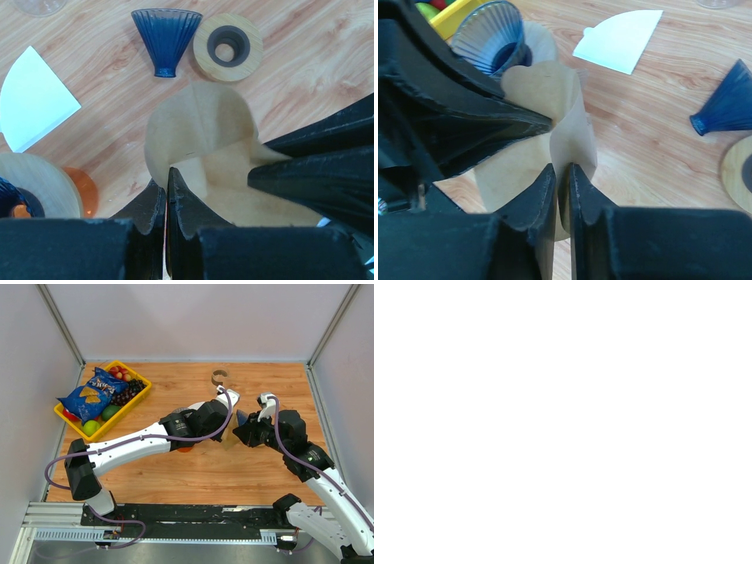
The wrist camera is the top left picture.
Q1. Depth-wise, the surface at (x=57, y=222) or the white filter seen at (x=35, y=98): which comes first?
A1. The surface at (x=57, y=222).

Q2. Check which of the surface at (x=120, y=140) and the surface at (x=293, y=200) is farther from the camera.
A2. The surface at (x=120, y=140).

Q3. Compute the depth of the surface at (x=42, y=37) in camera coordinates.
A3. 356 millimetres.

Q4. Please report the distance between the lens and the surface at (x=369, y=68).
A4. 407 millimetres.

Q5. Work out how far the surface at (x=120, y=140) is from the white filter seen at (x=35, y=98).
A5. 137 millimetres.

